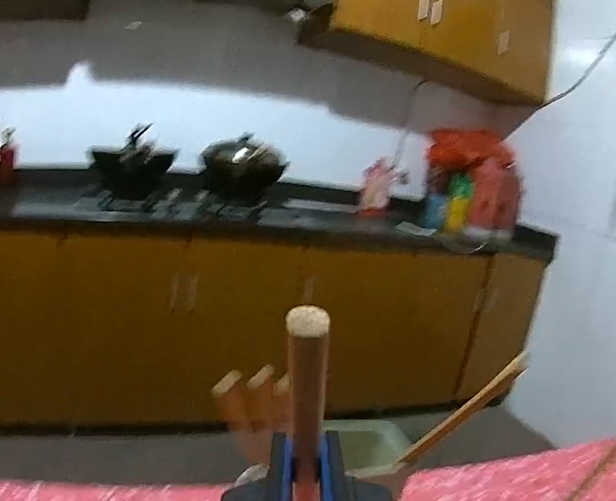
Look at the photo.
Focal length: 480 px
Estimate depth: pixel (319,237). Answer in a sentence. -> The camera is separated from pixel (319,237) by 153.3 cm.
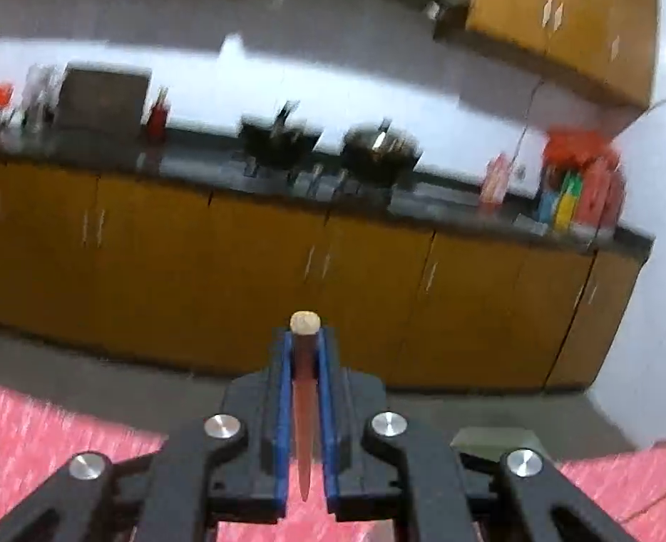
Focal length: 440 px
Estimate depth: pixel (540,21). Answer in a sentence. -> The camera is separated from pixel (540,21) by 145.3 cm.
